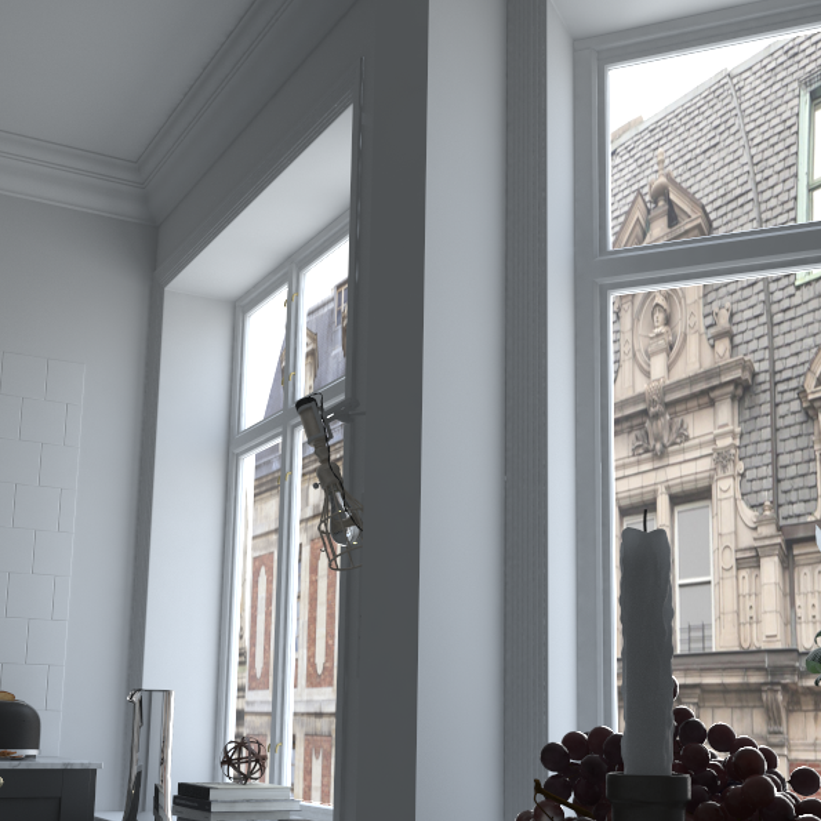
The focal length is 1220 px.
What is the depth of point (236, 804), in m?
3.73
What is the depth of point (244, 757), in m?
3.73
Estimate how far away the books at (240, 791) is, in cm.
376.4
